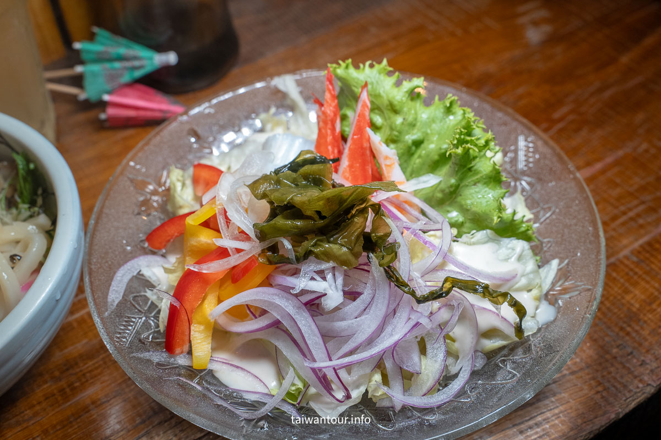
Give me the depth of the imitation crab stick @ [329, 123]. About 0.365 metres
Give me the depth of the salad @ [346, 251]. About 0.307 metres
Give me the depth of the pink paper cocktail umbrella @ [138, 106]. About 0.455 metres
Give me the depth of the green leaf lettuce. About 0.364 metres
Give me the depth of the green paper cocktail umbrella @ [113, 63]. About 0.467 metres
Test: the salad @ [346, 251] width greater than 0.25 metres? Return a boolean. False
Any idea how wide the pink paper cocktail umbrella @ [138, 106] is? About 0.024 metres
I'm wondering how far the green leaf lettuce @ [433, 146] is from the salad @ [346, 251]. About 0.085 metres
